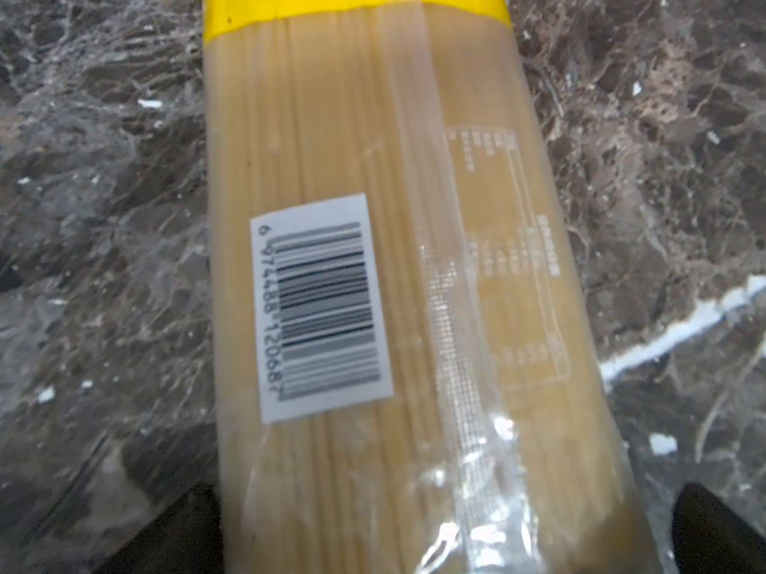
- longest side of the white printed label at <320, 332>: 3.8 centimeters.
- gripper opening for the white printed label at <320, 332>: 2.4 centimeters.
